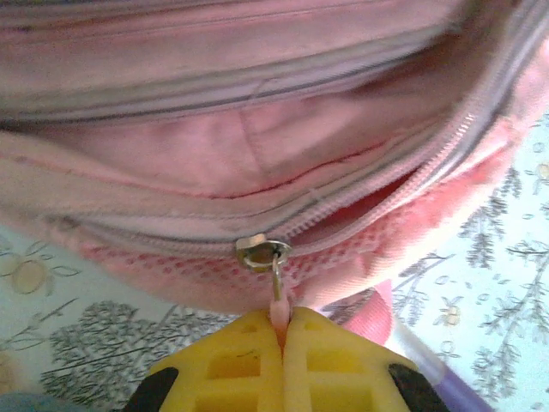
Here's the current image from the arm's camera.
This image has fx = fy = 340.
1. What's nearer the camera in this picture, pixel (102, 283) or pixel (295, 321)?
pixel (295, 321)
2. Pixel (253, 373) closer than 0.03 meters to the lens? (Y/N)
N
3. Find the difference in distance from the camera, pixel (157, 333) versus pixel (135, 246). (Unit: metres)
roughly 0.025 meters
